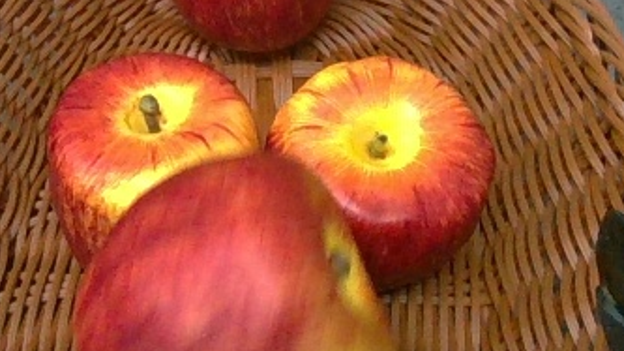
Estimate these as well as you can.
**From the wrist camera's point of view, how high or low is the blurred red-yellow apple at (231,327) relative to the gripper's aim (cm)? Answer in a sentence.**
Measured in the wrist cam image, the blurred red-yellow apple at (231,327)'s vertical distance from the end effector's aim line is 4 cm down.

